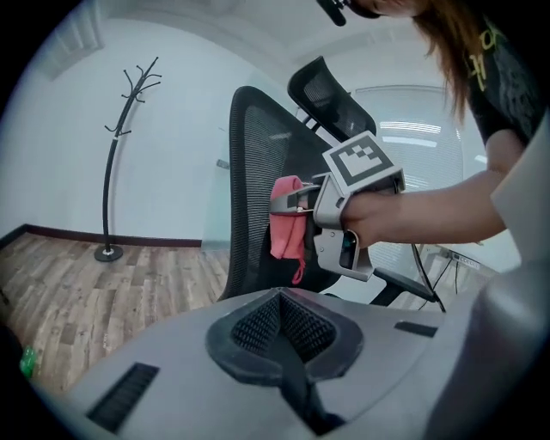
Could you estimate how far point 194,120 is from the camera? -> Approximately 98.2 centimetres
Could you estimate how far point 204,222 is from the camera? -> Approximately 135.4 centimetres
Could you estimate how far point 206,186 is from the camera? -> Approximately 126.9 centimetres
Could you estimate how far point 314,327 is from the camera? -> Approximately 6.3 centimetres
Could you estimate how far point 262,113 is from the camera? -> Approximately 24.7 centimetres
